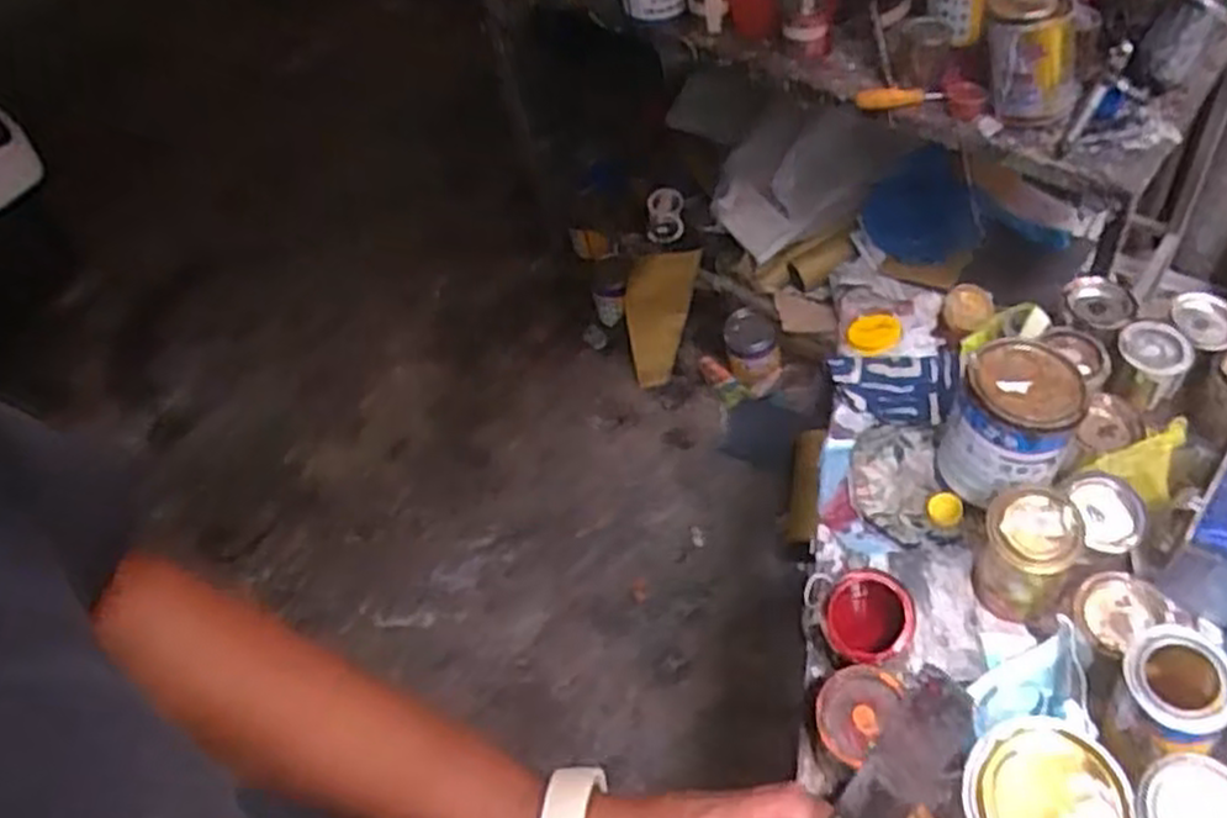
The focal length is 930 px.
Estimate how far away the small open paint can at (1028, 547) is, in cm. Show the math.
Endpoints: (1029, 486), (1029, 626)
True span ≈ 11.2 cm
Apparent span = 626 − 486 = 140 px
Depth = focal length × true span ÷ apparent span = 930 × 11.2 ÷ 140 = 74.4 cm
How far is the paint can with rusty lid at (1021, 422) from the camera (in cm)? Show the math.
Endpoints: (1041, 343), (981, 508)
True span ≈ 15.7 cm
Apparent span = √((1041 − 981)² + (508 − 343)²) = 176 px
Depth = focal length × true span ÷ apparent span = 930 × 15.7 ÷ 176 = 83.0 cm
